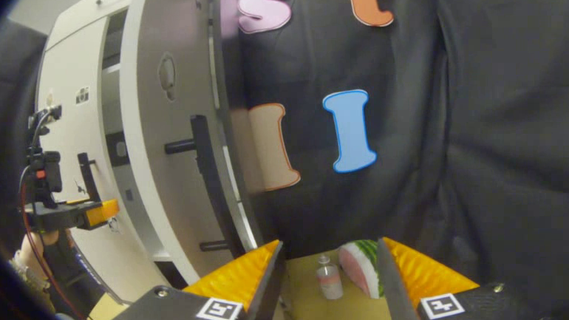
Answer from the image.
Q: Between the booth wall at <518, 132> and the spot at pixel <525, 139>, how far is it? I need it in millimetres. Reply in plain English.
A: The spot at pixel <525, 139> and the booth wall at <518, 132> are 31 millimetres apart.
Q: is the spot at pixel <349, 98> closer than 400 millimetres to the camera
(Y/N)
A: N
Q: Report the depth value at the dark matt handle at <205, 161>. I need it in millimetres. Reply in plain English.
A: The dark matt handle at <205, 161> has a depth from the camera of 161 millimetres.
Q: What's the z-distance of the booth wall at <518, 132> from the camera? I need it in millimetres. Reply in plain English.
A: The booth wall at <518, 132> is at a depth of 379 millimetres.
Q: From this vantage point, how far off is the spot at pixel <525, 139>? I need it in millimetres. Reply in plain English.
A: The range from the camera to the spot at pixel <525, 139> is 357 millimetres.
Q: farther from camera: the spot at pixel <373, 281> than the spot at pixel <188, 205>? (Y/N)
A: Y
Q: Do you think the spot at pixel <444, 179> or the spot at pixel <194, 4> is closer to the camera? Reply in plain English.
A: The nearer to the camera, of the spot at pixel <444, 179> and the spot at pixel <194, 4>, is the spot at pixel <194, 4>.
